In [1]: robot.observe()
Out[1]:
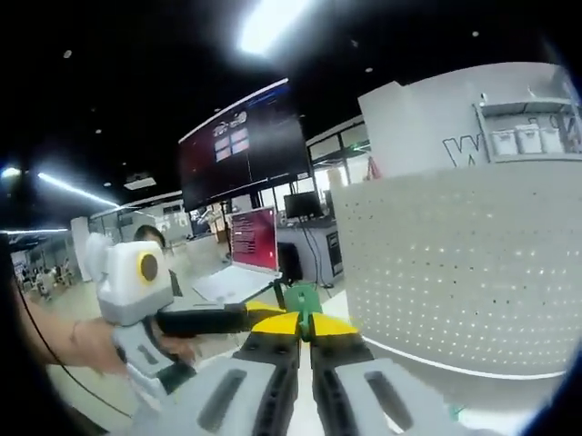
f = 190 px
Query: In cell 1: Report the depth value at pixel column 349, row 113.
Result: 3.2 m.
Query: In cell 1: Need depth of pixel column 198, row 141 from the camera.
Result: 0.7 m.
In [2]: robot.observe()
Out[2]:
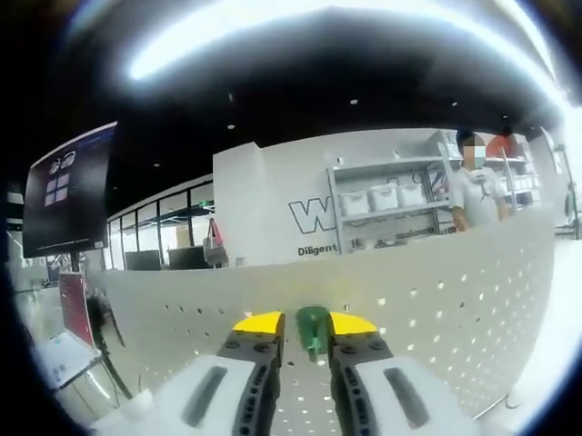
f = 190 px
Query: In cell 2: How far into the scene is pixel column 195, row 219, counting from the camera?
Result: 3.6 m.
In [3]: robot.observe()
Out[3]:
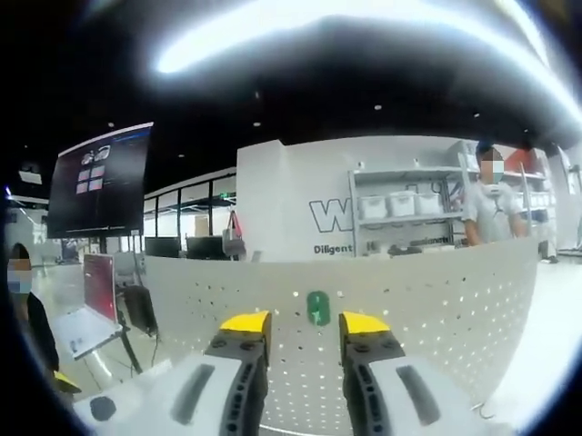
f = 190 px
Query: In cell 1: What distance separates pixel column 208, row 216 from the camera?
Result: 4.4 m.
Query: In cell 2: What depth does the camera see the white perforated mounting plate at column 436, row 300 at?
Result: 0.1 m.
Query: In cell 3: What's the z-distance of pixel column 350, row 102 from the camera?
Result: 2.1 m.
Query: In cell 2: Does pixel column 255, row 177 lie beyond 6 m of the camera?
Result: No.
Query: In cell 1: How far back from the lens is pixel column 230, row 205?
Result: 4.0 m.
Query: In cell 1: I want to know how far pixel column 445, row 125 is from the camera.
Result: 1.8 m.
